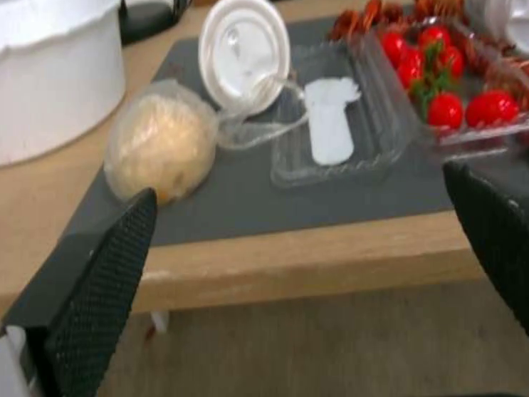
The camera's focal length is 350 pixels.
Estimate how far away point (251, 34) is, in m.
0.33
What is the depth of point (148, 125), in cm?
26.4
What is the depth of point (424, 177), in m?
0.26
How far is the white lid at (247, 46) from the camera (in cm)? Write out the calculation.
Actual size ≈ 8.8 cm
Edges: (198, 59), (288, 36)
Size in pixels = sqrt((288 - 198)^2 + (59 - 36)^2) = 93 px
Depth = focal length * actual size / size in pixels = 350 * 8.8 / 93 = 33.1 cm
